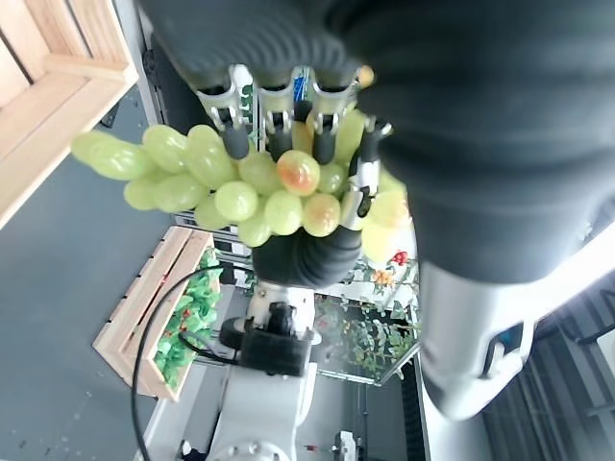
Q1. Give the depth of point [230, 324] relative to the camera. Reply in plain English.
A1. It's 29.8 cm away.

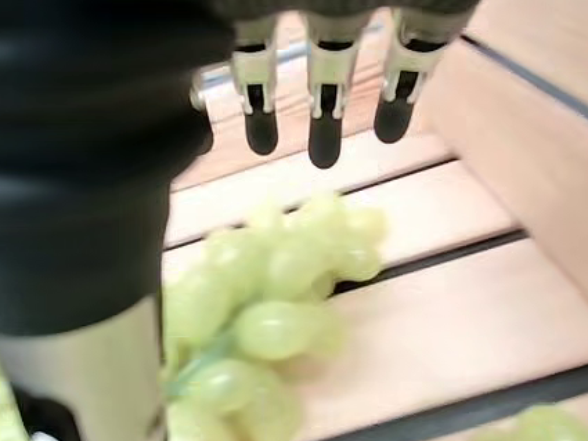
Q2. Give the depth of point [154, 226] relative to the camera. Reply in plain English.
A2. It's 6.1 cm away.

